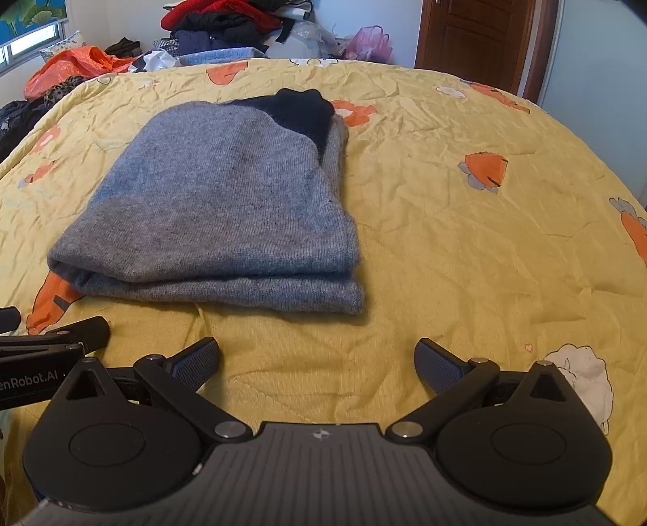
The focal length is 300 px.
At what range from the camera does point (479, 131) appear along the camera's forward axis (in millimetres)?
340

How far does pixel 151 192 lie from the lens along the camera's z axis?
0.189 metres

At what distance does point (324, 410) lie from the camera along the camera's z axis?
0.413 ft

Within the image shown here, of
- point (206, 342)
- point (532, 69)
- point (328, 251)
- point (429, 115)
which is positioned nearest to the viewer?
point (206, 342)

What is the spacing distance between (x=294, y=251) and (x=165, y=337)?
0.276 ft

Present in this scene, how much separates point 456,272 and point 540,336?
0.071m

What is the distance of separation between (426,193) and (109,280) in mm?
242

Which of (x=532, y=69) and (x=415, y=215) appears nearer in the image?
(x=415, y=215)

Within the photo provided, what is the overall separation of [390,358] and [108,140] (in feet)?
1.454

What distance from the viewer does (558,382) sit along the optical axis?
65mm

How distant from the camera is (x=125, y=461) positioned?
0.039m

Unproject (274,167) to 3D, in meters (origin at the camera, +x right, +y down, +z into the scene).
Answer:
(-0.031, -0.070, 0.196)

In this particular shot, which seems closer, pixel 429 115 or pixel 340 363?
pixel 340 363

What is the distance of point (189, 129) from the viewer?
22.2 cm

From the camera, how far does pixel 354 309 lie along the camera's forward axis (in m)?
0.149

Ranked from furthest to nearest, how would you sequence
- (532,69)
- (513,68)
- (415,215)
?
(513,68)
(532,69)
(415,215)

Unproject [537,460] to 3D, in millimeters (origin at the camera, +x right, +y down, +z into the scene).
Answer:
(43, 37, 38)

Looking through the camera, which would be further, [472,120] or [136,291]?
[472,120]

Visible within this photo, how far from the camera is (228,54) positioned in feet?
2.282

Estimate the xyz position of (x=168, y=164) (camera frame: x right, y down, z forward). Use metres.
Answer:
(-0.114, -0.080, 0.196)

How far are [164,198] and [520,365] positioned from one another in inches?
9.77

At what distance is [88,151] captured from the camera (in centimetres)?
30.3

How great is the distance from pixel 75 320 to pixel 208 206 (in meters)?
0.119
